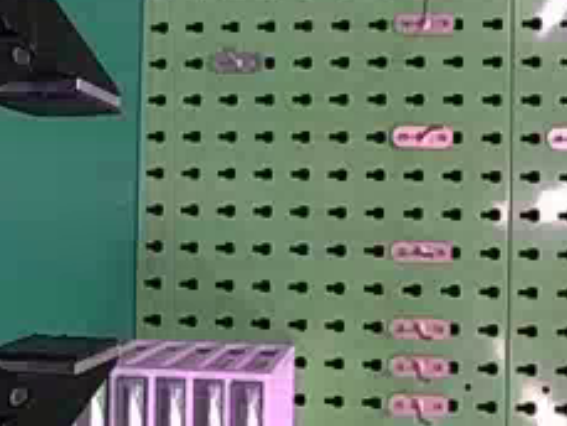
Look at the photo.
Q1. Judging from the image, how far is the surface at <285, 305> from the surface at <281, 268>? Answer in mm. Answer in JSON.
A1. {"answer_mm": 50}

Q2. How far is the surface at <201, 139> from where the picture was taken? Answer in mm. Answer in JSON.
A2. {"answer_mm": 736}

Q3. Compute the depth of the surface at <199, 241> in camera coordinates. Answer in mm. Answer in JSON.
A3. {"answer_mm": 732}

